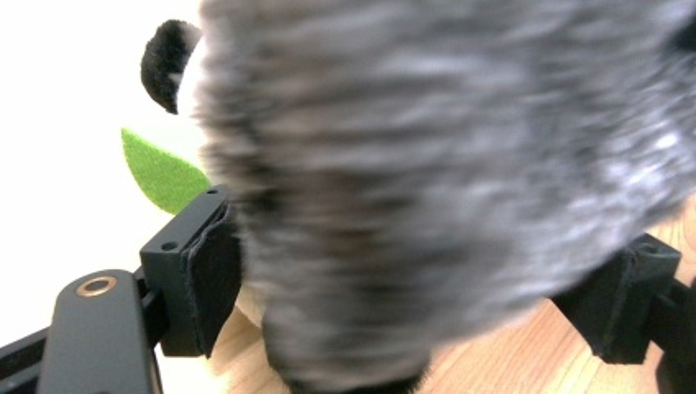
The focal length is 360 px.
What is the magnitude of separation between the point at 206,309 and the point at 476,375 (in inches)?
4.27

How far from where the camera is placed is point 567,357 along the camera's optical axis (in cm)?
14.6

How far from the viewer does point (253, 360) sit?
0.12 meters

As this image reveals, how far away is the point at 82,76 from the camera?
190 millimetres

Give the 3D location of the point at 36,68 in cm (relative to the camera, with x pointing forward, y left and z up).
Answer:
(18.8, 16.5, 6.9)

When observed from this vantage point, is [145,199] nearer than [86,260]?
No

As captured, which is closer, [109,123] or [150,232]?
[150,232]

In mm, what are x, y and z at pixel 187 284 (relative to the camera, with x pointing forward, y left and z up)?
(68, 31, -17)

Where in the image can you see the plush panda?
(163, 66)

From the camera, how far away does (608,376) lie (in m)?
0.14

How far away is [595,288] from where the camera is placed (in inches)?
2.85

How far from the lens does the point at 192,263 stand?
0.07m

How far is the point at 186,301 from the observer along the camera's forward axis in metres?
0.07

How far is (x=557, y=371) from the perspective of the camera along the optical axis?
0.14 m

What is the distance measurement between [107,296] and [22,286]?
96 mm

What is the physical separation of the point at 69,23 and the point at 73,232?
0.16 m

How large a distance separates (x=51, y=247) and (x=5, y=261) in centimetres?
1.3

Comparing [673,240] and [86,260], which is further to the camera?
[673,240]
